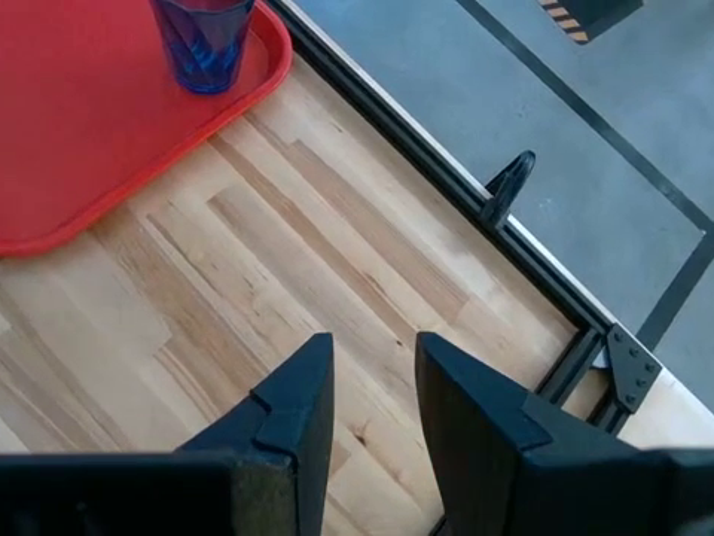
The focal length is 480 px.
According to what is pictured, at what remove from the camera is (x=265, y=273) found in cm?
42.3

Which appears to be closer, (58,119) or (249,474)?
(249,474)

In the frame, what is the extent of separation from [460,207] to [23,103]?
1.367ft

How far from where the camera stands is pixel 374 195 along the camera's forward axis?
0.475 metres

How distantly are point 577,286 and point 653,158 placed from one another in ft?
5.407

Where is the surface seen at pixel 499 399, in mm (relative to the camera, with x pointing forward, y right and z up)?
(74, 21, -20)

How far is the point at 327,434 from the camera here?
0.084 meters

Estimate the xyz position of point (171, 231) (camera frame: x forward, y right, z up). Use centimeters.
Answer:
(41.2, -16.2, 3.2)

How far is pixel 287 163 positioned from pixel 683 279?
1693mm

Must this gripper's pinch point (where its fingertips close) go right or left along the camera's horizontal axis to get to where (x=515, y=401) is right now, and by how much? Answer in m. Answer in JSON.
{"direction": "right", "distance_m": 0.018}

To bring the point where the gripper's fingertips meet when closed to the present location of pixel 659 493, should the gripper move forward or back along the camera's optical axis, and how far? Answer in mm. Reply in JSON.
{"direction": "back", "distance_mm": 70}

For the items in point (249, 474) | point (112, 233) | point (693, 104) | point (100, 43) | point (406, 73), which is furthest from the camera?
point (693, 104)

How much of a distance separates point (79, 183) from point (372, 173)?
267mm

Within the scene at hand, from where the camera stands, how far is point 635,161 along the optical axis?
1791 millimetres

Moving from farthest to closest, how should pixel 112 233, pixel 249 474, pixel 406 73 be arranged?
1. pixel 406 73
2. pixel 112 233
3. pixel 249 474

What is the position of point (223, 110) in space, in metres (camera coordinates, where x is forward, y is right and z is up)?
(0.436, -0.122, 0.144)

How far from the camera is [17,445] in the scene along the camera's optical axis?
1.097 ft

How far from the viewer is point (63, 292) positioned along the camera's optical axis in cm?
37.4

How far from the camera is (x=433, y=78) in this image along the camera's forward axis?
166.8 centimetres

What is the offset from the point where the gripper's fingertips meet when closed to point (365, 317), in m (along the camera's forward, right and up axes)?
(0.325, 0.001, -0.026)

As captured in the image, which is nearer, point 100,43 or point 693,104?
point 100,43

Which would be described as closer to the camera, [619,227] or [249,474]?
[249,474]

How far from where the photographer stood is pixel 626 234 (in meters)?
1.673

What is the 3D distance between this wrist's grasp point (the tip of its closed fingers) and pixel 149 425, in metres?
0.318

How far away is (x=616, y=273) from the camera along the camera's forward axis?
63.42 inches

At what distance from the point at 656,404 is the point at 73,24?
0.671 metres

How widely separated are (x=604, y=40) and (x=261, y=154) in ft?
6.590
